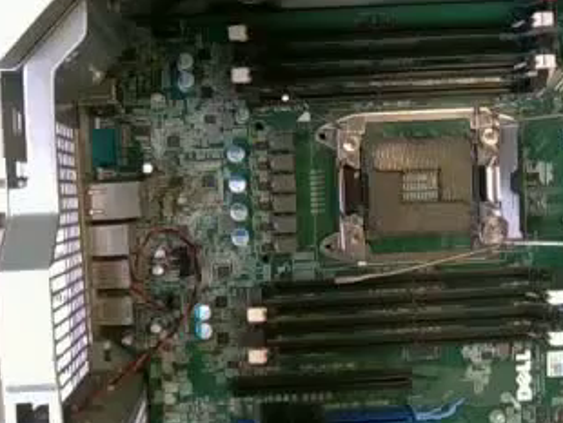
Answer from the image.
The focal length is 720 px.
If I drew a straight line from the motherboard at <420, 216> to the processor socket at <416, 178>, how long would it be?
0.019 m.
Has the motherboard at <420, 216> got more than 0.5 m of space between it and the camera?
No.
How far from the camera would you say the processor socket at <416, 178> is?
0.365 m.
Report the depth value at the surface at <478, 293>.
0.367 m.
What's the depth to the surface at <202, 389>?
0.362 m.
